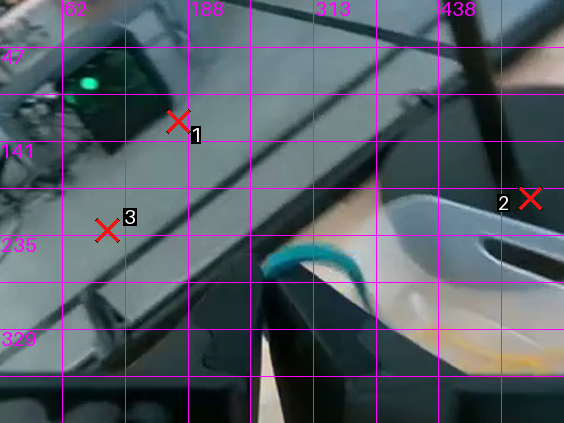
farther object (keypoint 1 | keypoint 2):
keypoint 1
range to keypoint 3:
2.2m
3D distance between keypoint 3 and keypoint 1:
0.8m
